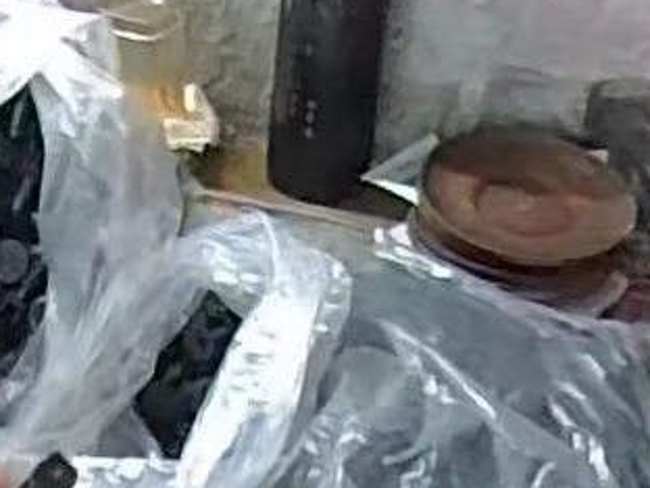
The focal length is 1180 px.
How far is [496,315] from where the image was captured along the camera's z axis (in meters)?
0.559

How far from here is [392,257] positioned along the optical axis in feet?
2.038

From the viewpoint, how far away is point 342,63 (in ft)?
2.301

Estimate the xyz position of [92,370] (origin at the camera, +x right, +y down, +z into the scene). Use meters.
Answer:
(-0.101, 0.055, 0.507)

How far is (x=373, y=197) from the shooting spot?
748mm

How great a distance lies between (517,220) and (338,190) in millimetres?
118

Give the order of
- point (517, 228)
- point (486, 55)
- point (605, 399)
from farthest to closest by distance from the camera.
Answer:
point (486, 55)
point (517, 228)
point (605, 399)

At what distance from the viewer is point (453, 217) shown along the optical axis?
26.85 inches

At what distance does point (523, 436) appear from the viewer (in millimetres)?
461

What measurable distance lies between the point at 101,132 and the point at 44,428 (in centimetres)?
13.0

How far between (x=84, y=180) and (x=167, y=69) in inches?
9.36

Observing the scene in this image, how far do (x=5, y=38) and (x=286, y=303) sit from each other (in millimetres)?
172

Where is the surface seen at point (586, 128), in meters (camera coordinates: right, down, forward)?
(0.161, -0.072, 0.752)

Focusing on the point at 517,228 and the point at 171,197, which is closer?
the point at 171,197

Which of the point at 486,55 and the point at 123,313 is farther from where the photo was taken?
the point at 486,55

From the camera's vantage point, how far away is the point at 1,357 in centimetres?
53.1

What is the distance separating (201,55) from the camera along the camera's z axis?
788 millimetres

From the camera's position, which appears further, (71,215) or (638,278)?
(638,278)

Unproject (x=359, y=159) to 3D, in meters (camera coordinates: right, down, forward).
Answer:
(0.021, -0.053, 0.740)

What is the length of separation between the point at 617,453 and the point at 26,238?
279 mm

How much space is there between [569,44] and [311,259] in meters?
0.295

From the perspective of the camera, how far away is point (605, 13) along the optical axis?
73.2 cm

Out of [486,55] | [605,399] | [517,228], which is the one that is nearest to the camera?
[605,399]
